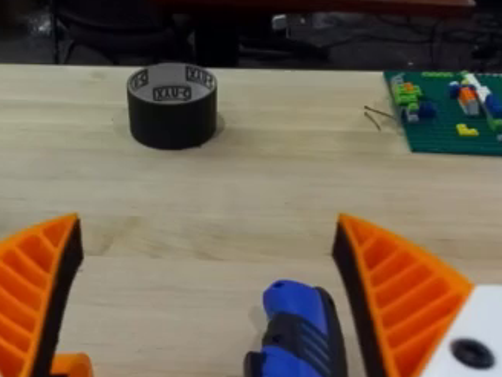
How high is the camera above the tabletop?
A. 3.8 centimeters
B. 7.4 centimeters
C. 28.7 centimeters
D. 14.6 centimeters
C. 28.7 centimeters
